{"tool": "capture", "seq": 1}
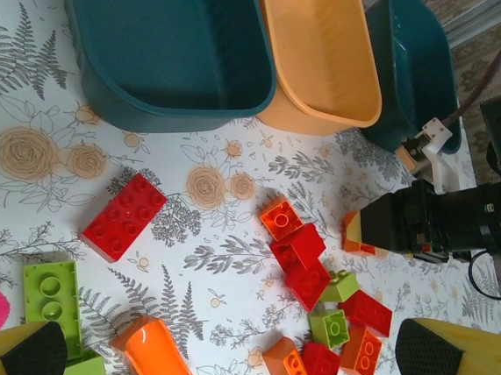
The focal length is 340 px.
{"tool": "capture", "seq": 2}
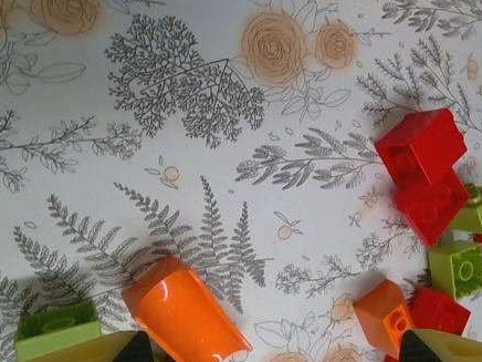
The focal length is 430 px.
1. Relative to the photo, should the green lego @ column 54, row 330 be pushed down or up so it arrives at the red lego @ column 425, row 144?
Up.
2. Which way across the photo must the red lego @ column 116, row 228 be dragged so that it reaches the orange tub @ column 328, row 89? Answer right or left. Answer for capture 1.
Right.
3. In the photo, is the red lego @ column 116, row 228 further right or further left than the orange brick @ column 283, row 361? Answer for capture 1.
Left.
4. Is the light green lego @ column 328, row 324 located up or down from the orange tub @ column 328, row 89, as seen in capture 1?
Down.
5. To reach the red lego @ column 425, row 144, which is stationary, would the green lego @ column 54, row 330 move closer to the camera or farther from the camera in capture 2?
Farther.
